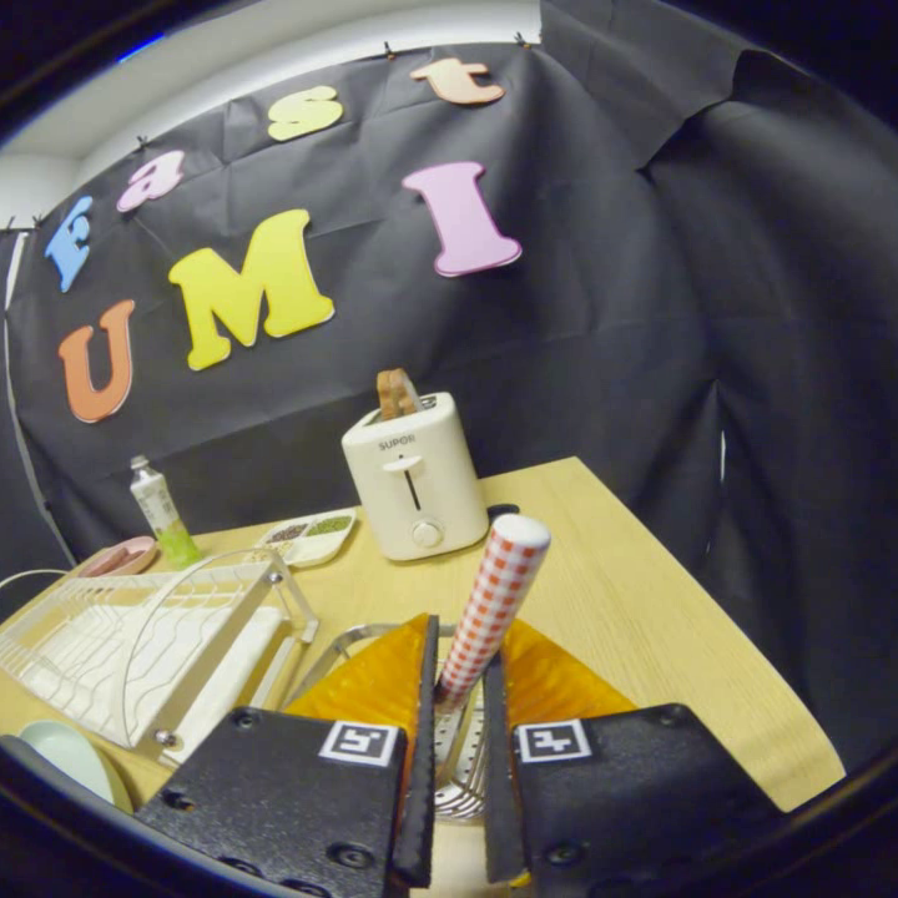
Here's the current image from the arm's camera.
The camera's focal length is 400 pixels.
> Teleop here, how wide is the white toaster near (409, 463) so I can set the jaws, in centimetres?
Looks like 11.8 centimetres.
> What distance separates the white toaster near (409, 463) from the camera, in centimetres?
The camera is 37.2 centimetres from the white toaster near (409, 463).
